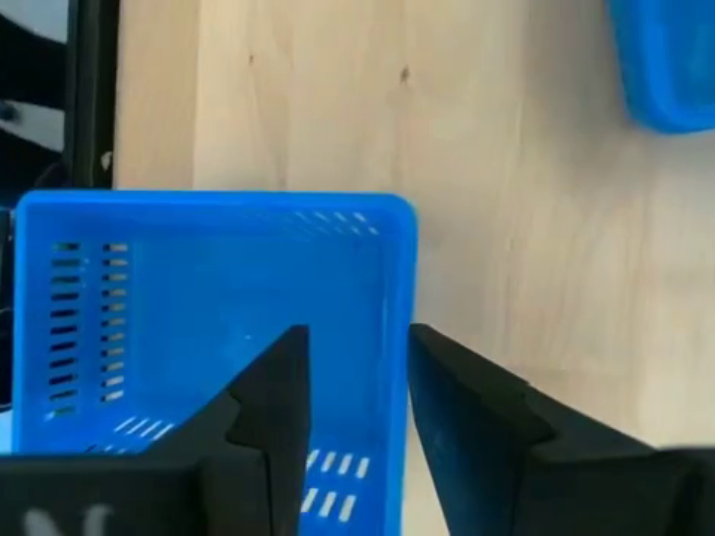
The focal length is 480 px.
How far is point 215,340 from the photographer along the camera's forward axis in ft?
0.685

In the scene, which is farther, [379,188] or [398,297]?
[379,188]

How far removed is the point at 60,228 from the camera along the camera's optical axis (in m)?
0.183

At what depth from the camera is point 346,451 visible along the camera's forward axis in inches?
7.57

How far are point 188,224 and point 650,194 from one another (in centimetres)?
17.3

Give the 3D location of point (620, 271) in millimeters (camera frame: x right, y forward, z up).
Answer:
(96, 185, -1)

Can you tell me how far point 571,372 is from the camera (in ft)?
0.621

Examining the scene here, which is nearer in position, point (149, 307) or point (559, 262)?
point (559, 262)

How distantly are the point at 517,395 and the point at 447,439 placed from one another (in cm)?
1.7

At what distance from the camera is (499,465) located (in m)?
0.066

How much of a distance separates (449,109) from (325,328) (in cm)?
10.2

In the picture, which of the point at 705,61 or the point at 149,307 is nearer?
the point at 705,61

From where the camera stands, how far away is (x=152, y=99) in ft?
0.729

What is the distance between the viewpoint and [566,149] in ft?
0.617

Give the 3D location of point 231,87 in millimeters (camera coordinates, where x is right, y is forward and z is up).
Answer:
(-58, 214, 83)

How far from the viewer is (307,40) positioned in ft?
0.677

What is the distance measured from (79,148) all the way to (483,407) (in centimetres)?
23.4

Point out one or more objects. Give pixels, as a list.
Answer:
- long wall (393, 298)
